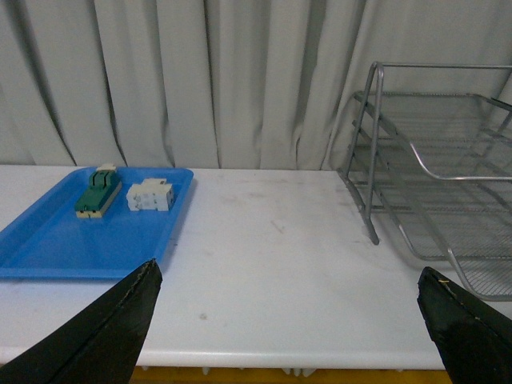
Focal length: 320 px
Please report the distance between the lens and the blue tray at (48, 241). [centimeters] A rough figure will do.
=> ~52 cm
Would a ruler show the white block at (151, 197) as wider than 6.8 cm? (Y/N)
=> Y
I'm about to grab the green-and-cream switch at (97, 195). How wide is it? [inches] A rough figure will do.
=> ~2 in
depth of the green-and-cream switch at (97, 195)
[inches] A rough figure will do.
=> ~23 in
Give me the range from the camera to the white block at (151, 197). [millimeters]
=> ~581 mm
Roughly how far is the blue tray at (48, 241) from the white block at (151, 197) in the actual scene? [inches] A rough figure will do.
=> ~7 in
